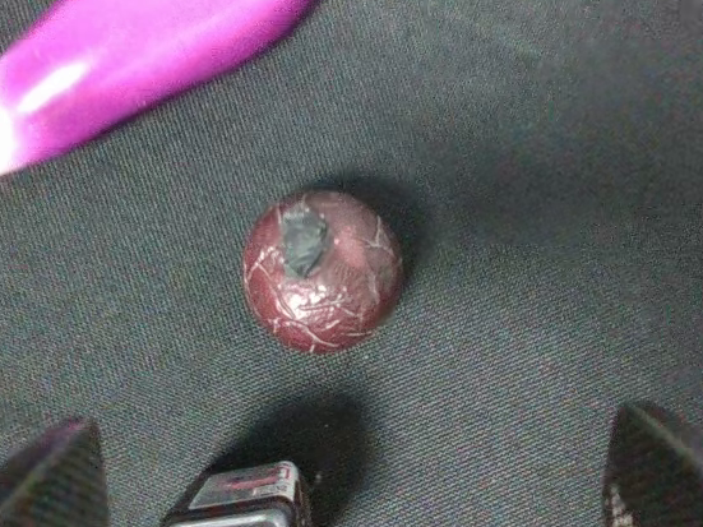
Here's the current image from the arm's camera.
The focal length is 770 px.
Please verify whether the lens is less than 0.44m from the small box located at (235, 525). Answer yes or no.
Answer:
Yes
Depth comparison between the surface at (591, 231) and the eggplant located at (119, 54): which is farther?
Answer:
The surface at (591, 231)
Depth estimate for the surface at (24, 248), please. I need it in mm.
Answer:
Approximately 301mm
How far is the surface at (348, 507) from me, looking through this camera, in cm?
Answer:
Approximately 30.1cm
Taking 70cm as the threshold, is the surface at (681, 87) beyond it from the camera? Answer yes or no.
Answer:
No
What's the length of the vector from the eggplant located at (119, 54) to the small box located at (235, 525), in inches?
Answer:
Approximately 6.4in
